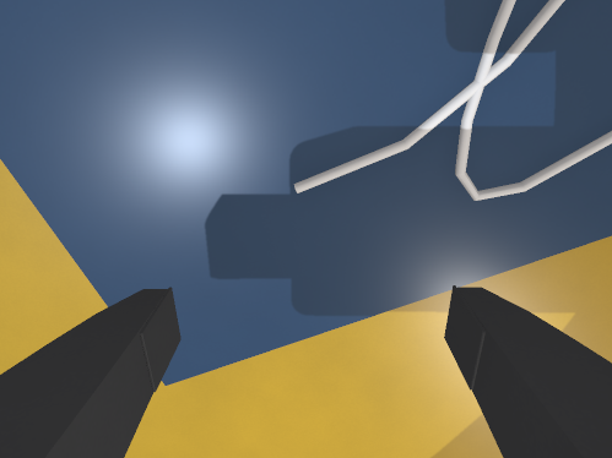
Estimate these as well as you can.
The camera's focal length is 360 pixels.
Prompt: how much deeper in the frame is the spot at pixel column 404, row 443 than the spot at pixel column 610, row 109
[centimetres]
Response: roughly 6.0 cm

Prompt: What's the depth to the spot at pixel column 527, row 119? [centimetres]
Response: roughly 10.6 cm

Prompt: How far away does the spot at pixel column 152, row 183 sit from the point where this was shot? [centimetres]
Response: roughly 11.8 cm

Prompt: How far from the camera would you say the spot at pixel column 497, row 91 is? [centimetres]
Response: roughly 10.3 cm

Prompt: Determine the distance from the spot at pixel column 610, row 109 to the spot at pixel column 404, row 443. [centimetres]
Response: roughly 15.2 cm

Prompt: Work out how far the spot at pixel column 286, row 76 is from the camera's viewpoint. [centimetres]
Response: roughly 10.4 cm

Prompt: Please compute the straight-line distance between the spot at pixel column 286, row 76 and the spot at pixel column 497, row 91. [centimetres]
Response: roughly 6.2 cm

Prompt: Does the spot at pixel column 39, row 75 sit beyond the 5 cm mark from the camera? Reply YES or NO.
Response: YES

